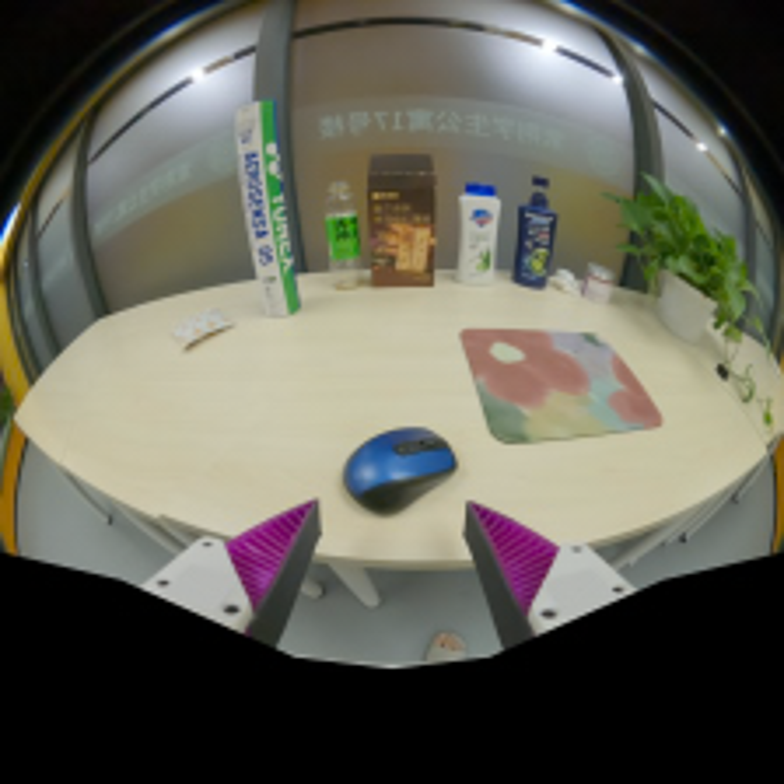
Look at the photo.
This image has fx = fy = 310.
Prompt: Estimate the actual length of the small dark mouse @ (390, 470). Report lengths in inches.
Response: about 3.1 inches

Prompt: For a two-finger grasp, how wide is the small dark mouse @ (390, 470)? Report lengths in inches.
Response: about 2.1 inches

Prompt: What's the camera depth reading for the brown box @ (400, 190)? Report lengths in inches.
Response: about 17.1 inches

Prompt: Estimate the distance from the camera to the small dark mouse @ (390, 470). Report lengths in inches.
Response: about 8.5 inches

